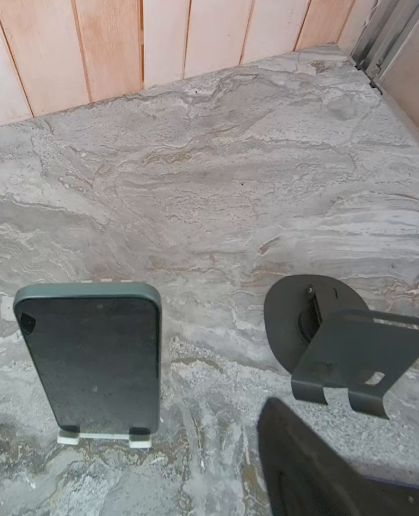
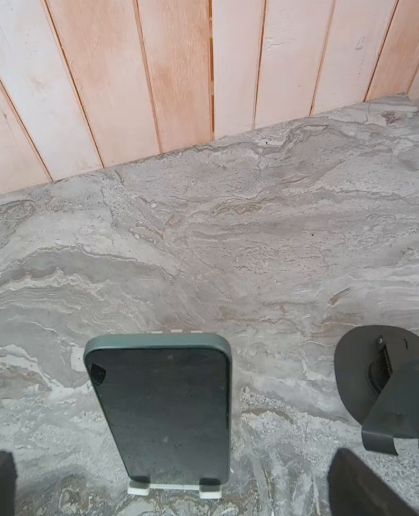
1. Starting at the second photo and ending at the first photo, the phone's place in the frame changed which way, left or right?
Left
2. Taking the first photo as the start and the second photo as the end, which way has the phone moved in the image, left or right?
Right
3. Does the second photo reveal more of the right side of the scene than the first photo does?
No
